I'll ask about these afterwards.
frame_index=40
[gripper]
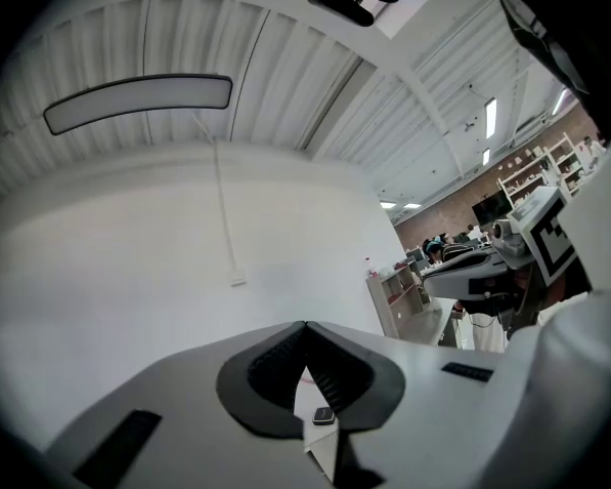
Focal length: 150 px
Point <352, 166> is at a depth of 206.4 centimeters.
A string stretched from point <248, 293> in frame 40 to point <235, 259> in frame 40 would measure 21.2 centimeters.
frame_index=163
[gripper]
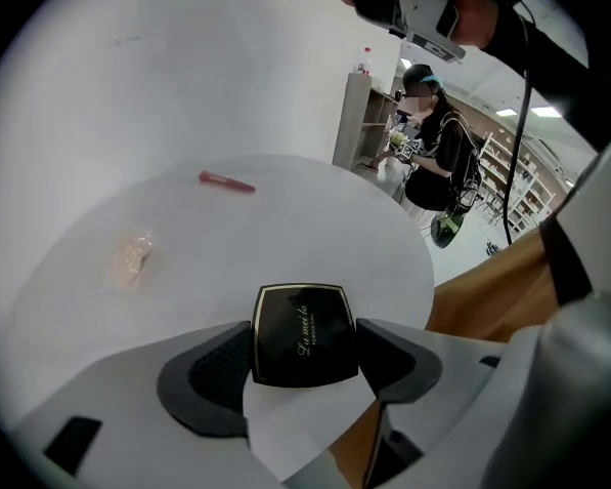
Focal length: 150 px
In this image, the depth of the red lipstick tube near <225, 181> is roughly 21.4 centimeters.
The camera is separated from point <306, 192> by 22.7 centimeters.
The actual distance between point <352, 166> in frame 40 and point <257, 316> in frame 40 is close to 221.2 centimeters.
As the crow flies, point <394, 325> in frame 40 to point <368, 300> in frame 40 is 30.0 centimeters.
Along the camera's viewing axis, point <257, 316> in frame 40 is 80.0 centimeters out.
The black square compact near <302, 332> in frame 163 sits 9.4 centimeters from the camera.
